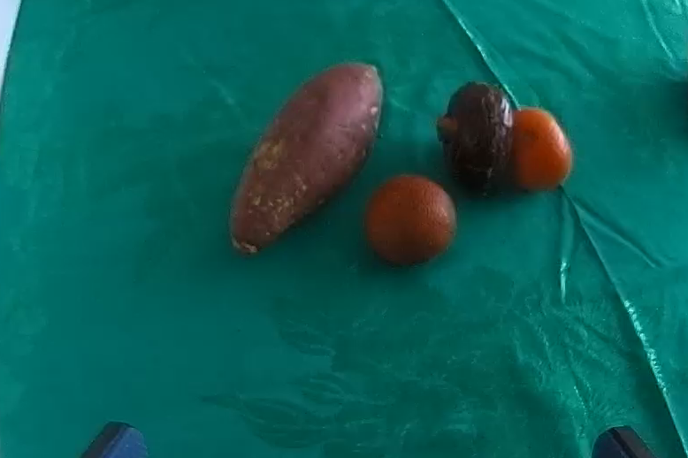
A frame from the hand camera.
- Which direction would be a mistaken instruction for sliding from the dark wrinkled fruit @ (477, 133) over to the long sweet potato @ (307, 154) in this image, left or right?
A) right
B) left
- A)
- In a NumPy image array indexed as img[row, col] with row 0 at the top, is the row index of the dark wrinkled fruit @ (477, 133) smaller than that of the darker orange @ (410, 217)?
A) no
B) yes
- B)
- If something struck the dark wrinkled fruit @ (477, 133) on its right as seen in the photo, would the dark wrinkled fruit @ (477, 133) move toward the middle or the edge of the frame?
A) the edge
B) the middle
- B)
- In top-left-origin pixel coordinates, is the y of the dark wrinkled fruit @ (477, 133) minus the y of the darker orange @ (410, 217) positive or negative?
A) positive
B) negative
- B)
